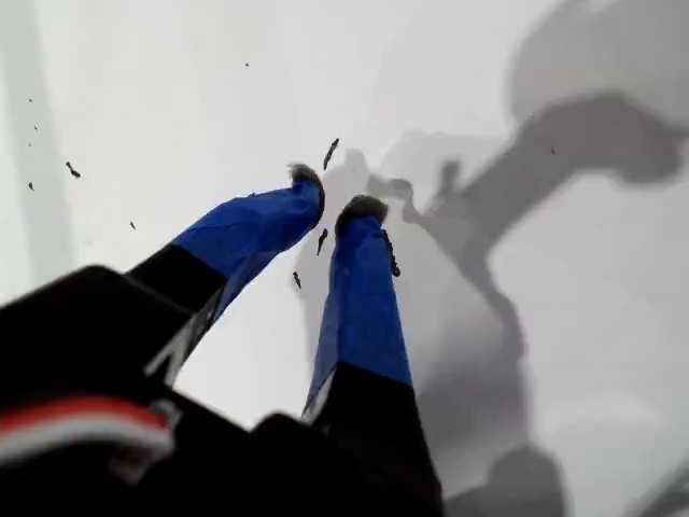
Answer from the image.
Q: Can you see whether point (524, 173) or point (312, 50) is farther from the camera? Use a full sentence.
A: Comparing how far point (524, 173) and point (312, 50) are from the camera, the farther is point (312, 50).
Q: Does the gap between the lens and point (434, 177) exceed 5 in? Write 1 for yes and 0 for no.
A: 1
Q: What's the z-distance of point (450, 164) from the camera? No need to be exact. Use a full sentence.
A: The distance between the lens and point (450, 164) is 7 in.
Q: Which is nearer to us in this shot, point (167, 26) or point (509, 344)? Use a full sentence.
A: In this photo, of point (167, 26) and point (509, 344), the one closer to the camera is point (509, 344).
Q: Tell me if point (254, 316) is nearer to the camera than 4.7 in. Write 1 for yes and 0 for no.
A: 0
